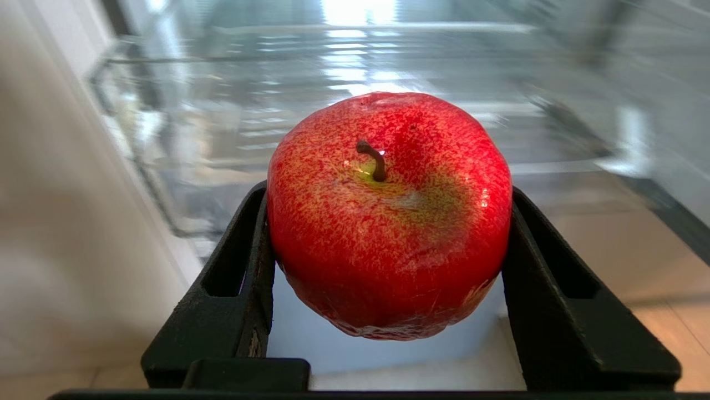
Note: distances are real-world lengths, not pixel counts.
The point at (360, 44) and the point at (352, 15) are 36 millimeters apart.
The point at (360, 44) lies at roughly 478 millimeters from the camera.
Measured from the camera, the point at (352, 15) is 466 millimeters away.
